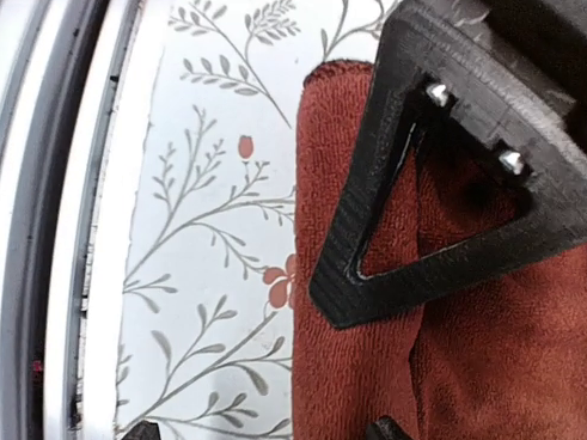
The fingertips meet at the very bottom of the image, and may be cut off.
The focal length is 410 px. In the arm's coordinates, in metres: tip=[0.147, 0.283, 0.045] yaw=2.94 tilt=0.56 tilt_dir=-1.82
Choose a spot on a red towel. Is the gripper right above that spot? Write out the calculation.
Red towel: at (509, 376)
Going straight down, the gripper lands at: (259, 398)
Offset right in the picture ≈ 0.092 m
Offset up in the picture ≈ 0.000 m
Picture right, in the arm's axes = (cos(yaw), sin(yaw)) = (cos(2.94), sin(2.94)) = (-0.980, 0.200)
Picture up, in the arm's axes = (-sin(yaw), cos(yaw)) = (-0.200, -0.980)
Move = offset right * picture right + offset up * picture up = 0.092 * (-0.980, 0.200) + 0.000 * (-0.200, -0.980) = (-0.090, 0.018) m
New position = tip + move = (0.147, 0.283) + (-0.090, 0.018) = (0.057, 0.301) m
Length of the move = sqrt((-0.090)^2 + 0.018^2) = 0.092 m
Lined up (within 0.02 m)? 0.092 >= 0.02, so no
